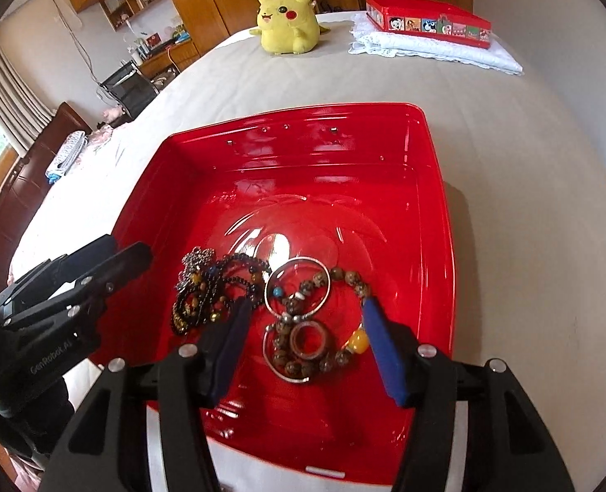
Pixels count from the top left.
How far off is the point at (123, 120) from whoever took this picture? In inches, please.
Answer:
67.8 inches
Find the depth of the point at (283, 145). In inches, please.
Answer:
8.6 inches
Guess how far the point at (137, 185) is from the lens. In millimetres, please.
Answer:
201 millimetres
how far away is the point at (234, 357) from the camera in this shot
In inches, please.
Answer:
3.2 inches
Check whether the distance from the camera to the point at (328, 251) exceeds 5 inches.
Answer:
Yes
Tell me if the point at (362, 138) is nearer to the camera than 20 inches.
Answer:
Yes
